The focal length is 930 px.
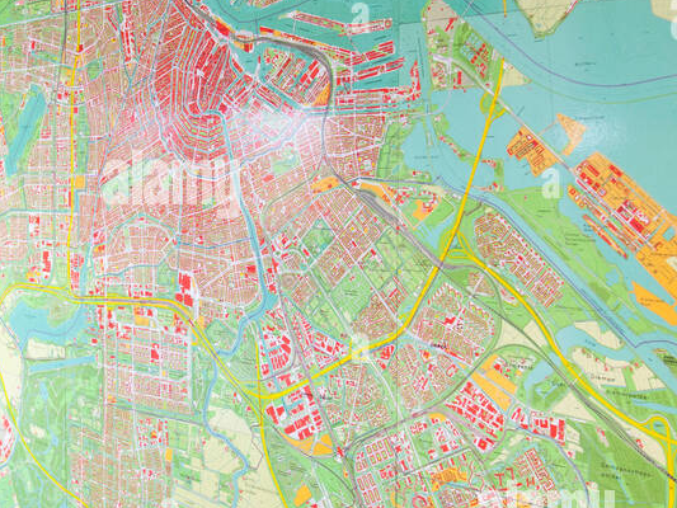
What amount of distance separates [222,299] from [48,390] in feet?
1.69

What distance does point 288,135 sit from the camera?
1417 millimetres

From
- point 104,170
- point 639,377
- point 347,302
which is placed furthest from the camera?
point 104,170

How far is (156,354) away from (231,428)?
20 centimetres

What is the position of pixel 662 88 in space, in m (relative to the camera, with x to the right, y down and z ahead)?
(0.35, -0.19, 1.12)

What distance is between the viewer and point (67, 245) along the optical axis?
5.73ft

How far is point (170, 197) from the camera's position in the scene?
1578 mm

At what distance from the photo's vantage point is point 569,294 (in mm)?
1179

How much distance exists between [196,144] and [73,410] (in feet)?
1.95

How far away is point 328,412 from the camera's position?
139 centimetres

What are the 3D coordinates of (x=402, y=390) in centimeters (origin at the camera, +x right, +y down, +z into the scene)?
(8, 19, 132)

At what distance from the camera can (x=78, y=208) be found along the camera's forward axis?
173 centimetres

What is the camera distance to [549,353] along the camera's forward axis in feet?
3.93

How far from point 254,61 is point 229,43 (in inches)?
2.5

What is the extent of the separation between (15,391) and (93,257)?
0.39m

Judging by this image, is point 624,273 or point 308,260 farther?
point 308,260

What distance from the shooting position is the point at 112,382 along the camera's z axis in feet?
5.49

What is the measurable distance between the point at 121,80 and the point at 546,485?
38.7 inches

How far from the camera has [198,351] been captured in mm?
1543

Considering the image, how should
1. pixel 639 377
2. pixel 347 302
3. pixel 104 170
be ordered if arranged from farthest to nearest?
pixel 104 170 → pixel 347 302 → pixel 639 377

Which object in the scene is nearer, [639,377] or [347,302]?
[639,377]

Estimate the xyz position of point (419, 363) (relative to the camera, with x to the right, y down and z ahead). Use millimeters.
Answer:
(104, 149, 1304)
